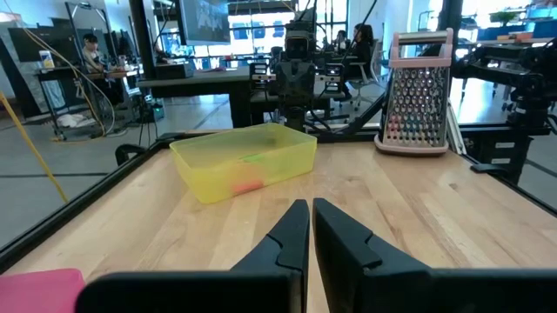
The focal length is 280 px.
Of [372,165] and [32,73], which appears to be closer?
[372,165]

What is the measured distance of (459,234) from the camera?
1.215ft

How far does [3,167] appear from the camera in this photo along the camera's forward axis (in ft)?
10.40

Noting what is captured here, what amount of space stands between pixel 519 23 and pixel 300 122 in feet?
12.29

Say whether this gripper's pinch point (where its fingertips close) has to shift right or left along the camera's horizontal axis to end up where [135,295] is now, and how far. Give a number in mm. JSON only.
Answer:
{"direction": "left", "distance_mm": 29}

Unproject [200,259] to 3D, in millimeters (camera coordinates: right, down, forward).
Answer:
(-102, 126, 356)

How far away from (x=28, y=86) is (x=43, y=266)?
15.609ft

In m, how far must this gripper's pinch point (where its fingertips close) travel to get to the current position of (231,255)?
0.28

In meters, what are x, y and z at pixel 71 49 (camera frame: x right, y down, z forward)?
(-2.802, -1.486, 3.730)

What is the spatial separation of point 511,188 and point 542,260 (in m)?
0.20

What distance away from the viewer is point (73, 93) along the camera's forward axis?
12.929 feet

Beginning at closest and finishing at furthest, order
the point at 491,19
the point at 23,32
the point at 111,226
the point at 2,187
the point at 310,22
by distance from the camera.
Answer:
the point at 111,226 < the point at 310,22 < the point at 2,187 < the point at 491,19 < the point at 23,32

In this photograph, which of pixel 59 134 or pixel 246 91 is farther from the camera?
pixel 59 134

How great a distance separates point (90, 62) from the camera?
370.8 cm

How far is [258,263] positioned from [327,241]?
0.095 ft

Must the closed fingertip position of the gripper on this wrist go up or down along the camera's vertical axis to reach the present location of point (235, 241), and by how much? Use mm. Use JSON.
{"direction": "down", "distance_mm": 92}

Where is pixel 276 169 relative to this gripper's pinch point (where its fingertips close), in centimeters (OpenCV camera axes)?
(-1.9, -0.2, 42.1)

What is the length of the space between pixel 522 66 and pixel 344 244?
3.076 feet

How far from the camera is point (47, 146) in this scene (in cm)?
377.7

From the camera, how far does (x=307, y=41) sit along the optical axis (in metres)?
0.54

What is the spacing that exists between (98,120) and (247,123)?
12.400 ft

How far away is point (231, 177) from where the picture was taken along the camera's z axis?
0.48 m

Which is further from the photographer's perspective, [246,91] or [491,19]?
[491,19]

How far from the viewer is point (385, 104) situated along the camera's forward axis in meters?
0.64

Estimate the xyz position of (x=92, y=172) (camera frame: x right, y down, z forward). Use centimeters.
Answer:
(-192.9, 12.9, 286.0)

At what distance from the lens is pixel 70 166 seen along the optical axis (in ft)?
10.02

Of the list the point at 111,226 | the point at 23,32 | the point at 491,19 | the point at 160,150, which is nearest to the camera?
the point at 111,226
